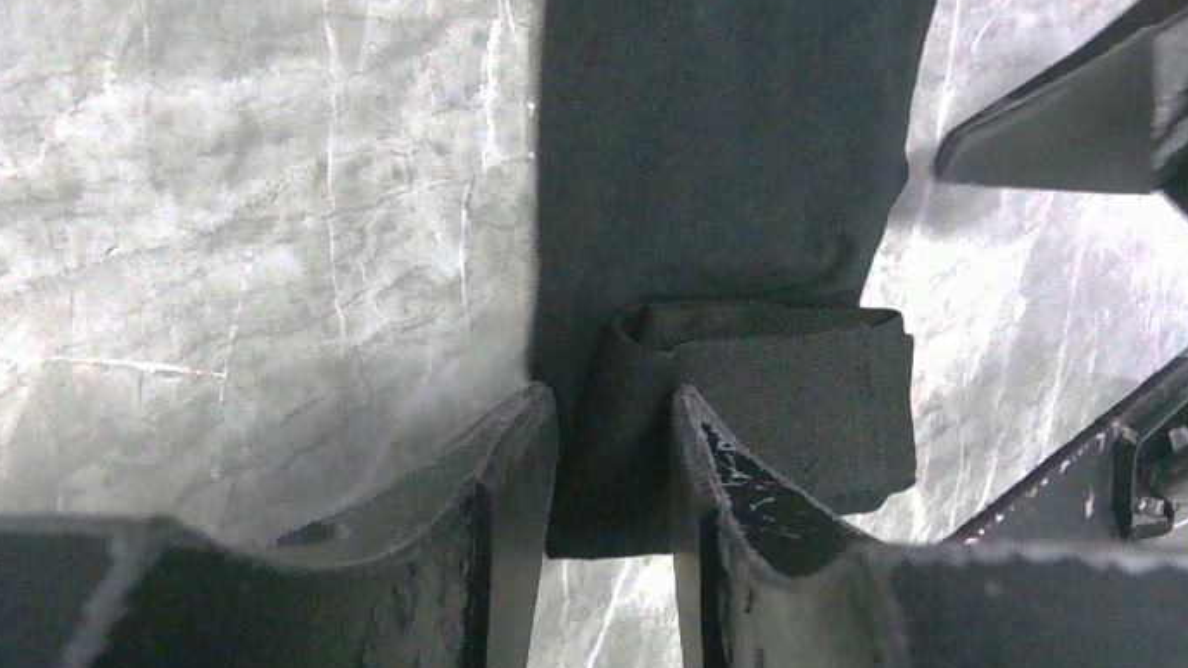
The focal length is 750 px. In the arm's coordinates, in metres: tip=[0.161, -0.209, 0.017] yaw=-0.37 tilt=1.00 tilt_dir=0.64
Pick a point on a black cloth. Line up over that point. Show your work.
Black cloth: at (743, 0)
Spot straight below the gripper: (606, 395)
Error right in the picture ≈ 0.034 m
Error up in the picture ≈ 0.084 m
Picture right, in the arm's axes = (cos(yaw), sin(yaw)) = (cos(-0.37), sin(-0.37)) = (0.932, -0.362)
Picture up, in the arm's axes = (-sin(yaw), cos(yaw)) = (0.362, 0.932)
Move = error right × picture right + error up × picture up = 0.034 × (0.932, -0.362) + 0.084 × (0.362, 0.932) = (0.062, 0.066) m
Target = tip + move = (0.161, -0.209) + (0.062, 0.066) = (0.223, -0.143) m
Distance to move = √(0.062² + 0.066²) = 0.091 m
Already lined up (within 0.02 m)? 0.091 ≥ 0.02, so no
